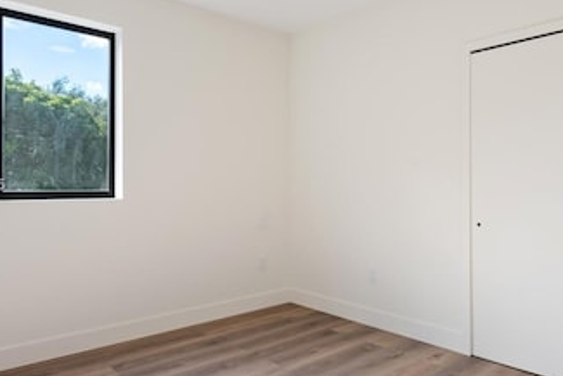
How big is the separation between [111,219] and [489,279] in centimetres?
280

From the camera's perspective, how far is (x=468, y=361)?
2954mm

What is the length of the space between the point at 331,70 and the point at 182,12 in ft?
4.52

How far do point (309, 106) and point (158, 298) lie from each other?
2213 millimetres

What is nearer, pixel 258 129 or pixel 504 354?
pixel 504 354

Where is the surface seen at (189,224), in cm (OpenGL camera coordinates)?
(-75, -31, -399)

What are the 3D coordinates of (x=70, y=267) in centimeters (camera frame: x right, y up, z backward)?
(-146, -56, -341)

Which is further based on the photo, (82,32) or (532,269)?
(82,32)

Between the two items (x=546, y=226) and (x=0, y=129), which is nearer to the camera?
(x=546, y=226)

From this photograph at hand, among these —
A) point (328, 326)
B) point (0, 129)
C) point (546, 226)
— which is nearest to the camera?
point (546, 226)

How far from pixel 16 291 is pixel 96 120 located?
1.32 metres

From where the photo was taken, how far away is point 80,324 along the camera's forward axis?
3448 mm

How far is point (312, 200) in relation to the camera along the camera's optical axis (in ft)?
14.5

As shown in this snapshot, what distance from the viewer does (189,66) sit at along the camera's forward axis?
13.1 feet

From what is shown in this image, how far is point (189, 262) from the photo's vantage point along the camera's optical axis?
398 centimetres

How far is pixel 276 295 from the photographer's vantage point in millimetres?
4539

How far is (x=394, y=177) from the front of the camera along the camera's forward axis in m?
3.63

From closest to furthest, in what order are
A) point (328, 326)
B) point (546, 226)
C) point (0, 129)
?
1. point (546, 226)
2. point (0, 129)
3. point (328, 326)

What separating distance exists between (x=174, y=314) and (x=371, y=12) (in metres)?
3.04

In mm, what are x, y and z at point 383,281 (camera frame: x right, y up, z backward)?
(881, -784, -3701)

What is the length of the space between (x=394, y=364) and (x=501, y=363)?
2.38 feet

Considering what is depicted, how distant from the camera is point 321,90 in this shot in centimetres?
431

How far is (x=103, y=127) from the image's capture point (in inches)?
145
